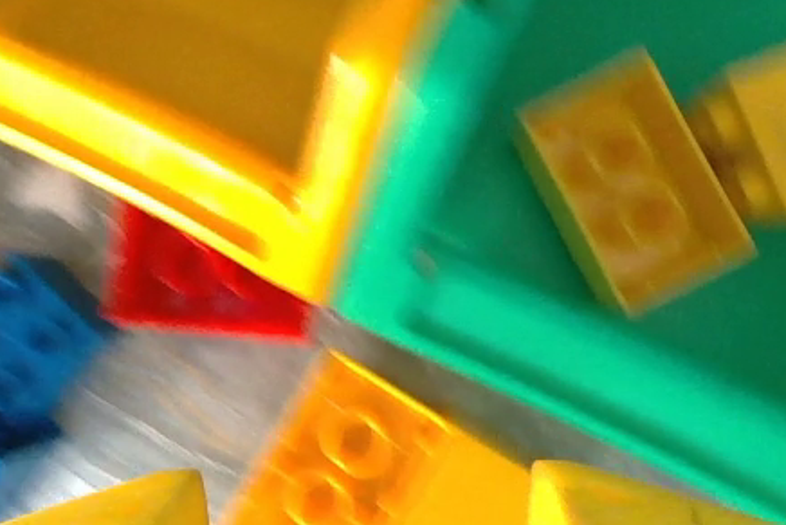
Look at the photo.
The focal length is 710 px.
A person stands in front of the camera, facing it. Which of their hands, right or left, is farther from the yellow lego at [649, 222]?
Right.
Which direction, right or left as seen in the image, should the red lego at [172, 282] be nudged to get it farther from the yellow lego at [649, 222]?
Left.
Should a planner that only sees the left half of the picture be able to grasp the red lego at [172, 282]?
Yes.
